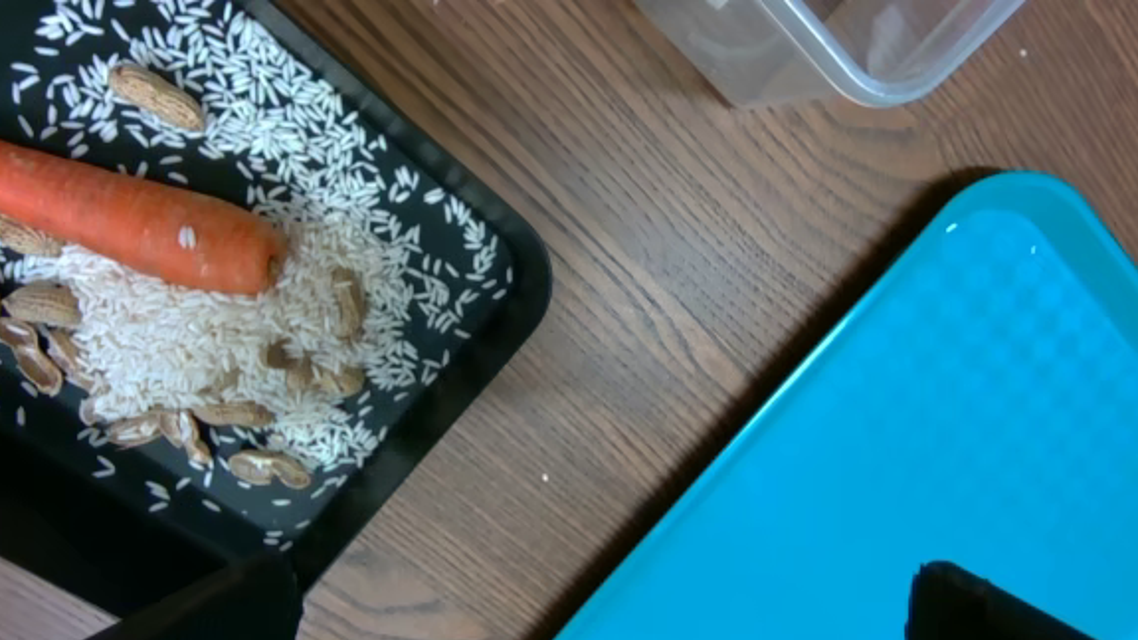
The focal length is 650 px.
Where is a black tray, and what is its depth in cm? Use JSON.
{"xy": [64, 522], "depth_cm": 22.2}
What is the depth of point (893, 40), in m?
0.18
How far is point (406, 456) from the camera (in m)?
0.25
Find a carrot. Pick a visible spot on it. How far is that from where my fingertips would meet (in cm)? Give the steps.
Where the fingertips would meet: at (599, 586), depth ≈ 9.5 cm
Carrot: at (135, 218), depth ≈ 19.6 cm
Forward = object depth - fingertip depth = 19.6 - 9.5 = 10.1 cm
Right of the fingertips ≈ -14.4 cm
Down from the fingertips ≈ -7.7 cm
Distance = √(forward² + right² + down²) = √(10.1² + (-14.4)² + (-7.7)²) = 19.2 cm
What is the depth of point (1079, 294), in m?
0.30
